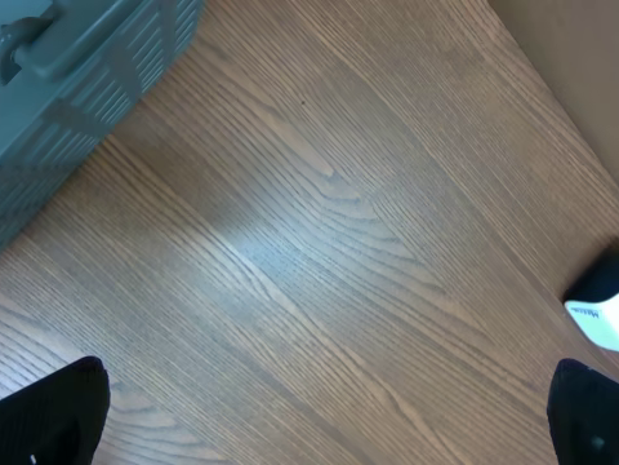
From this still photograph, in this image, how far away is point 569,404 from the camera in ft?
0.27

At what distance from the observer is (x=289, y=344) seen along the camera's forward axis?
0.43 m

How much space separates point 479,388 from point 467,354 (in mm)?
47

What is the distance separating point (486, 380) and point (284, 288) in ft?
0.90

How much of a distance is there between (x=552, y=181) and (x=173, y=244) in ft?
1.42

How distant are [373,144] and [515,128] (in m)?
0.18

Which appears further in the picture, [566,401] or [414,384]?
[414,384]

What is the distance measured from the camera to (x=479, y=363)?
1.593 feet

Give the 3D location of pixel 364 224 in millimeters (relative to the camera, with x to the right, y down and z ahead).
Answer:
(57, -9, 434)

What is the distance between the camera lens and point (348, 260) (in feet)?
1.42

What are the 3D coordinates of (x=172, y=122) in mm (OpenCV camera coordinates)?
(-123, -99, 380)

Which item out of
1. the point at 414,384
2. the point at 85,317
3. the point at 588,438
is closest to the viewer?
the point at 588,438

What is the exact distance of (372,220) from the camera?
435mm

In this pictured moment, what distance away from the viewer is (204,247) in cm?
39.7

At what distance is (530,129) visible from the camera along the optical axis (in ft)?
1.55

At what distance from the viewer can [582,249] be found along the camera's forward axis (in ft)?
1.67

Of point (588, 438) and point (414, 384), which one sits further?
point (414, 384)

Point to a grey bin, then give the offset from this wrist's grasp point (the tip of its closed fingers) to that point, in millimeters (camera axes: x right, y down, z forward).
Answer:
(25,116), offset (-82, -66, 24)
